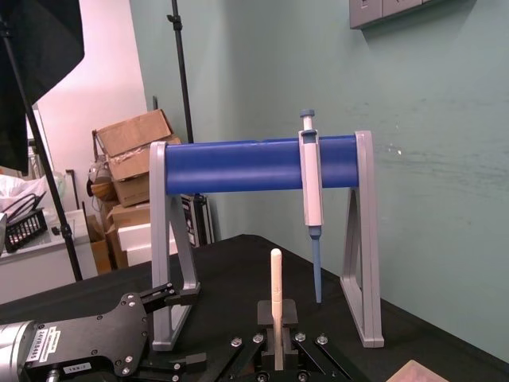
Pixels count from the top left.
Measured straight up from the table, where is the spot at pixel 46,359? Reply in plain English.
Its height is 11.6 centimetres.
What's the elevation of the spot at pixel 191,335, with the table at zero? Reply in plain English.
Its height is 0.0 centimetres.
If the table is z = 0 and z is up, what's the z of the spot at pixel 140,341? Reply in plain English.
Its height is 11.4 centimetres.
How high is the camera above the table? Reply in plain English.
It's 30.6 centimetres up.
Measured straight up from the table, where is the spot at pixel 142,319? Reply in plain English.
Its height is 12.1 centimetres.
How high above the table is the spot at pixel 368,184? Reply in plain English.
Its height is 20.9 centimetres.
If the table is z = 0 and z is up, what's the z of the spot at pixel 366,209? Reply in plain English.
Its height is 17.8 centimetres.
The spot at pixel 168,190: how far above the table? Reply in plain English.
Its height is 21.3 centimetres.
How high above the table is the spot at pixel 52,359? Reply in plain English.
Its height is 11.6 centimetres.
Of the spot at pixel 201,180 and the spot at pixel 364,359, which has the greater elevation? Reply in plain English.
It's the spot at pixel 201,180.
